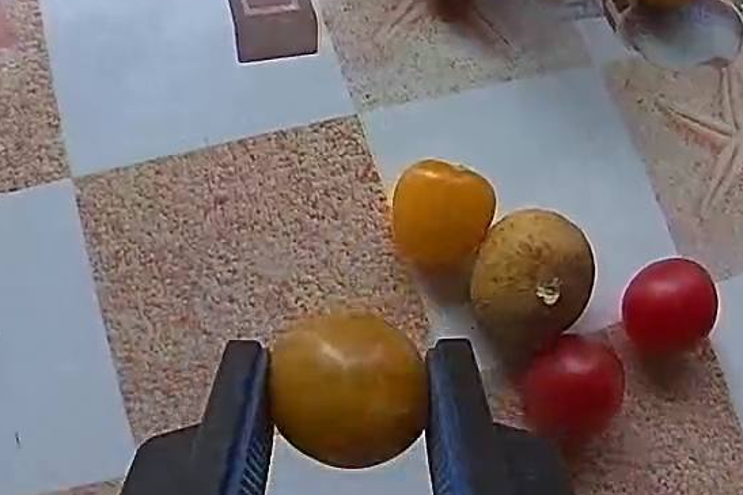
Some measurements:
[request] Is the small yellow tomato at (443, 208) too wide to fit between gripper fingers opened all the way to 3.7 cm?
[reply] no
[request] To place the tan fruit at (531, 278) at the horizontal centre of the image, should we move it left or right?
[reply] left
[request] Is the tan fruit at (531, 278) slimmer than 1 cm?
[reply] no
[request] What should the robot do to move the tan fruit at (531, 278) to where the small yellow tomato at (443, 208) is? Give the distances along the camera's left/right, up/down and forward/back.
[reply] left: 1.6 cm, then up: 1.3 cm, then forward: 1.0 cm
